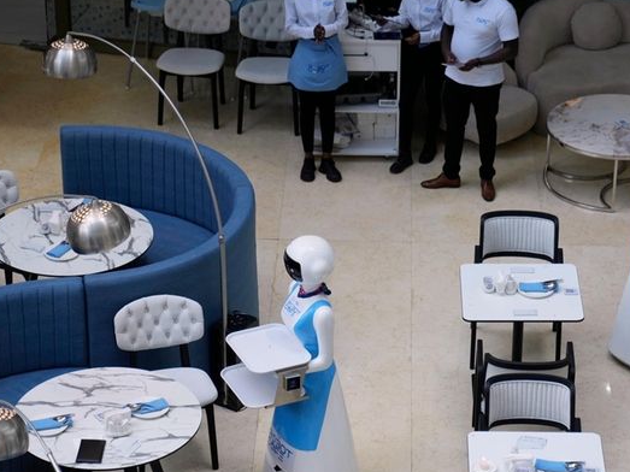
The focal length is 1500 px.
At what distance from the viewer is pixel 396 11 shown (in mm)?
12037

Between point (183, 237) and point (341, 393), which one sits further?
point (183, 237)

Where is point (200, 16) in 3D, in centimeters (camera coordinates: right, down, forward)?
(-97, -187, 1280)

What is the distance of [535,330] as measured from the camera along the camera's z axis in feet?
32.4

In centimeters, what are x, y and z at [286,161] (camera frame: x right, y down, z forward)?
(-23, -60, 1213)

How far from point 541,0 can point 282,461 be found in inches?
237

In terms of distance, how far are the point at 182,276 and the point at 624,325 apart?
2.80 meters

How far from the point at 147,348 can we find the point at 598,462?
2662 millimetres

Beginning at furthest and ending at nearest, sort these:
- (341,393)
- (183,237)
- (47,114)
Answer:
1. (47,114)
2. (183,237)
3. (341,393)

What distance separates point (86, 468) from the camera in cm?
732

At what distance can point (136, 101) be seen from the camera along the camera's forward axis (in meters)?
13.2

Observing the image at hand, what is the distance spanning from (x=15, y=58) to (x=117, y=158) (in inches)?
157

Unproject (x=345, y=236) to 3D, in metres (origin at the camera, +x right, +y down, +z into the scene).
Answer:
(0.22, 0.00, 11.04)

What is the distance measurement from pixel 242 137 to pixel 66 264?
142 inches

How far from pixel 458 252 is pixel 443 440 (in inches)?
88.1

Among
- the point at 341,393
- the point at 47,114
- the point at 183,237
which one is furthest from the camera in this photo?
the point at 47,114

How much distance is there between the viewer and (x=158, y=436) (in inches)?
296

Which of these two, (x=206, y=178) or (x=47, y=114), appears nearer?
(x=206, y=178)

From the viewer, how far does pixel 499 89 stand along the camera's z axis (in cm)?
1109

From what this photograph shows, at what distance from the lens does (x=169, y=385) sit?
7.95m

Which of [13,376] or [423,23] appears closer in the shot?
[13,376]

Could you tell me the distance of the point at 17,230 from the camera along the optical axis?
9.55 metres

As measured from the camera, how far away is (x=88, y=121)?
12806mm
